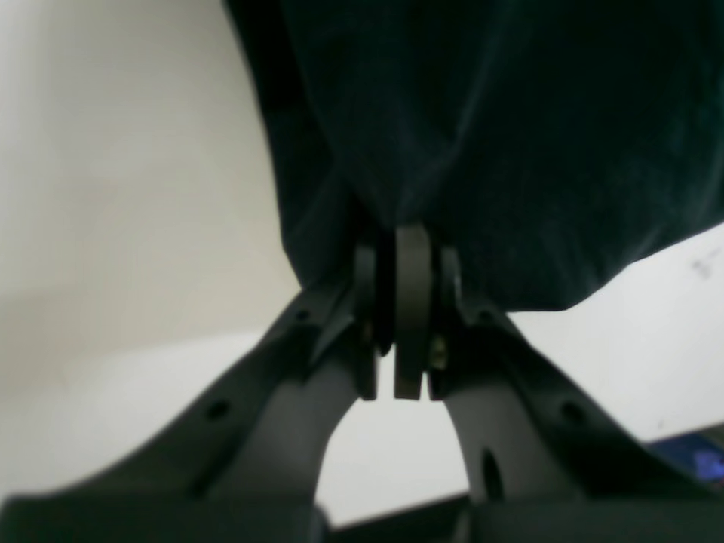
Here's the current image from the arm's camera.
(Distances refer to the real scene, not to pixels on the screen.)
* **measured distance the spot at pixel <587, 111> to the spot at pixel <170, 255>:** 183mm
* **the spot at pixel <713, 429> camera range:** 338mm
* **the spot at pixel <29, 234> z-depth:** 188mm
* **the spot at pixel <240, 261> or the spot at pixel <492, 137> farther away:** The spot at pixel <240, 261>
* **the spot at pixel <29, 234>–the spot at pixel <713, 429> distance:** 510mm
